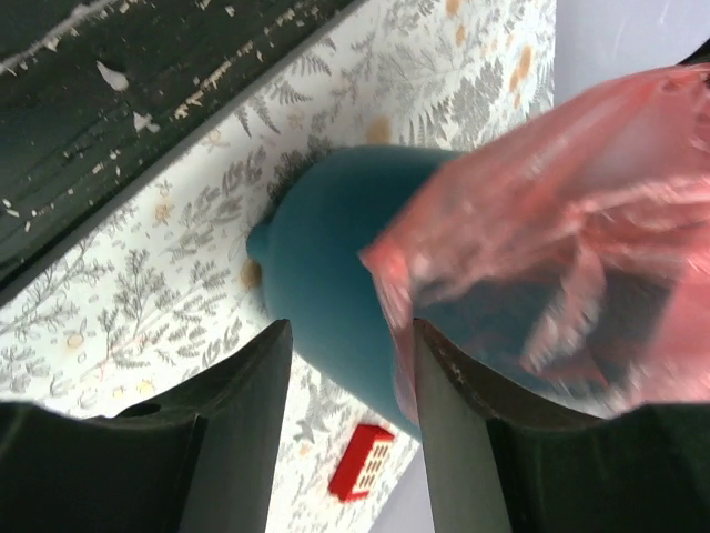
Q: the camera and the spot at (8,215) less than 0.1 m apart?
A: No
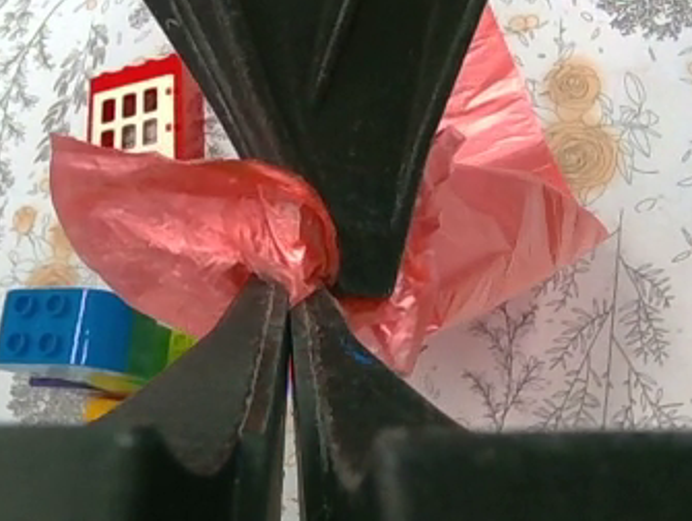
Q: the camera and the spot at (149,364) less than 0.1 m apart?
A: No
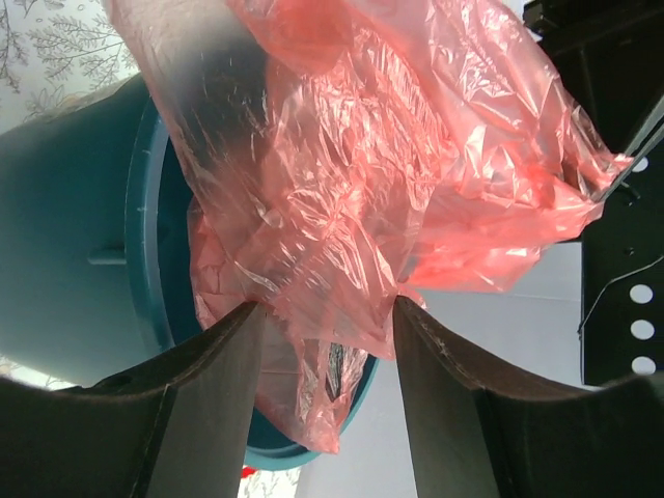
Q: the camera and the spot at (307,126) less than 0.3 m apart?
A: Yes
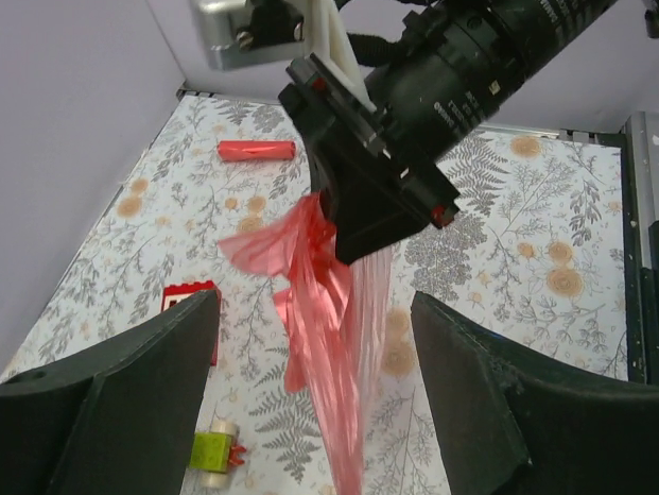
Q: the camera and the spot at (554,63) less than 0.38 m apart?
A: No
